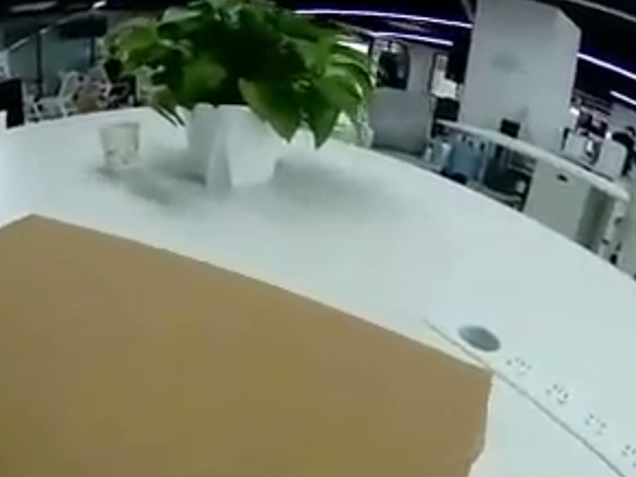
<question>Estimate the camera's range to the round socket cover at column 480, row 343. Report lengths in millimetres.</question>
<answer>385 mm</answer>
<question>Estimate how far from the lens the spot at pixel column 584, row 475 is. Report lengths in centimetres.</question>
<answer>25.4 cm</answer>
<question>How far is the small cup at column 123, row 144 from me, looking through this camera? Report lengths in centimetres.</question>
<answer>71.4 cm</answer>
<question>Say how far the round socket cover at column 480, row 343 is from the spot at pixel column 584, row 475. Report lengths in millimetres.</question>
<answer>153 mm</answer>
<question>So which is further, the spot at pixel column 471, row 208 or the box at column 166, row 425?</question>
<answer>the spot at pixel column 471, row 208</answer>
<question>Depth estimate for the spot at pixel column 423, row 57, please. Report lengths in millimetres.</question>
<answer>5946 mm</answer>
